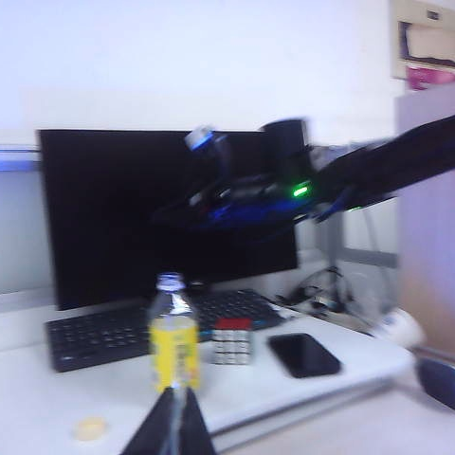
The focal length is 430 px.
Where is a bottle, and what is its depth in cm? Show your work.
Pixel: (172, 315)
Edge pixels: (150, 333), (197, 329)
Apparent span = sqrt((197 - 150)**2 + (333 - 329)**2) = 47 px
True span ~ 6.2 cm
Distance = focal length * true span / apparent span = 430 * 6.2 / 47 = 56.7 cm
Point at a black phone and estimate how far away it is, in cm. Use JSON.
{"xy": [304, 357], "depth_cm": 68.5}
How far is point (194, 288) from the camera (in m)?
0.925
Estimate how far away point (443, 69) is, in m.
1.653
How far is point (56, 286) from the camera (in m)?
0.798
